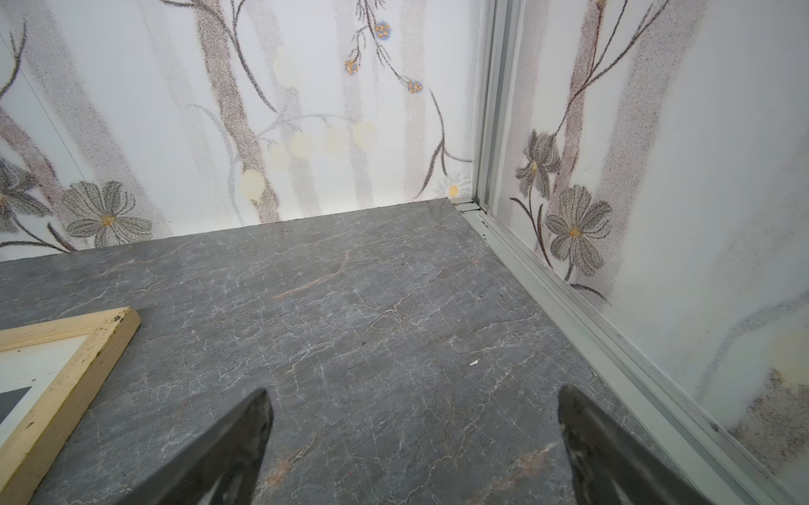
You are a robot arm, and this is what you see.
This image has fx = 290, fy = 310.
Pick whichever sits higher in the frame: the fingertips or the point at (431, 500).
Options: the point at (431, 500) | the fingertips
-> the fingertips
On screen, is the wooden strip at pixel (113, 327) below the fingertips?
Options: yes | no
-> no
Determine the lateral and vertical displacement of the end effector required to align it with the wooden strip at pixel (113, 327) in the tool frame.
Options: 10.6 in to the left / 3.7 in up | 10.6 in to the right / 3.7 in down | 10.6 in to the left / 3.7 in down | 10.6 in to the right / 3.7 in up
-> 10.6 in to the left / 3.7 in down
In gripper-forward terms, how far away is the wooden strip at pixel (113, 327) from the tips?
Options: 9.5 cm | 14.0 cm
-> 14.0 cm
